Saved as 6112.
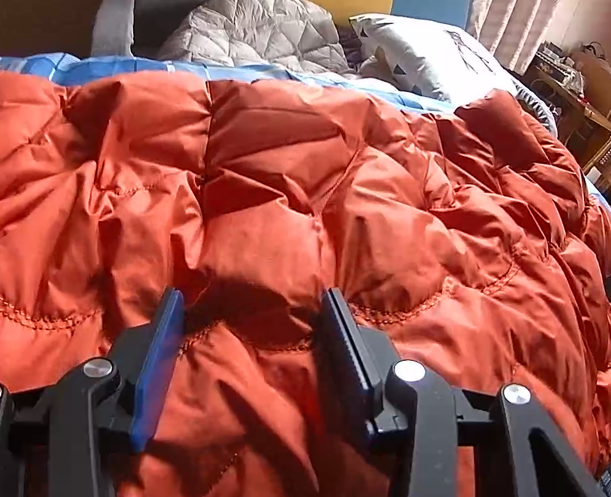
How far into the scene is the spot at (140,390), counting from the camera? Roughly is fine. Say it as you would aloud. sixty-nine millimetres
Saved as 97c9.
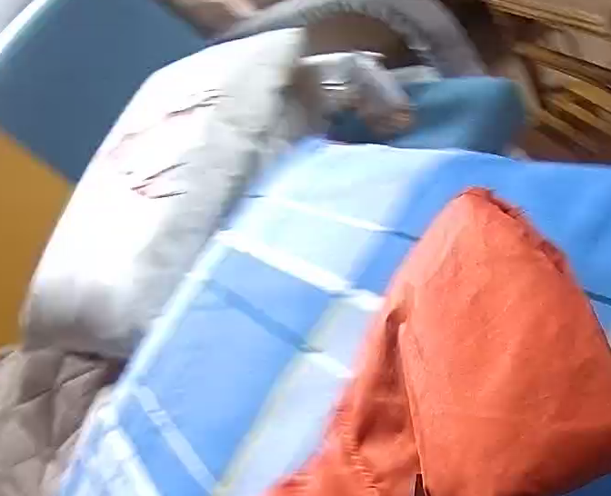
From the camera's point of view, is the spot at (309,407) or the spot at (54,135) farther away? the spot at (54,135)
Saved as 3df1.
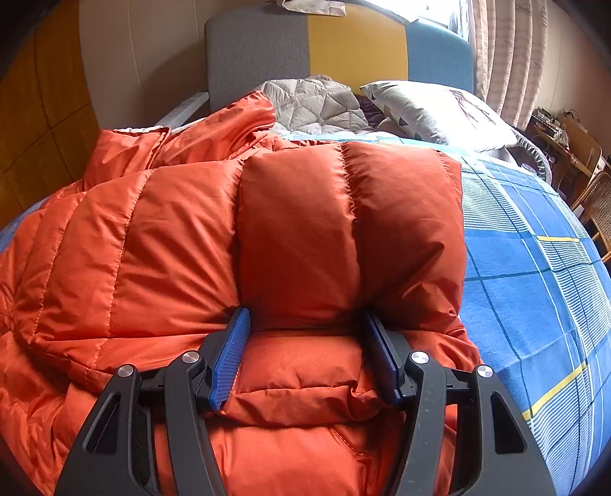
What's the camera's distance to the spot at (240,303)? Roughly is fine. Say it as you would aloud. one hundred sixteen millimetres
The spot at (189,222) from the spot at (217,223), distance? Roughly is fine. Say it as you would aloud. fourteen millimetres
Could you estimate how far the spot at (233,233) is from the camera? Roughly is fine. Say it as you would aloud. one hundred sixteen millimetres
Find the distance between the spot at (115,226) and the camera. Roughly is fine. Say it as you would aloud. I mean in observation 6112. one hundred sixteen millimetres
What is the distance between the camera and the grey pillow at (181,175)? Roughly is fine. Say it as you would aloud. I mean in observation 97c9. six hundred seventy-six millimetres
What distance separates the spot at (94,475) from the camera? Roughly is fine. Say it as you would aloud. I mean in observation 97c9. three hundred eighty-four millimetres
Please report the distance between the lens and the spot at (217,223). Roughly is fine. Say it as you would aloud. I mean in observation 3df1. one hundred twelve millimetres
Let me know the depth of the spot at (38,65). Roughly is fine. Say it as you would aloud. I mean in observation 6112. two hundred seventy-seven millimetres
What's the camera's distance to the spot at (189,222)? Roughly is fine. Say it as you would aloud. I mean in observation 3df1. one hundred seven millimetres
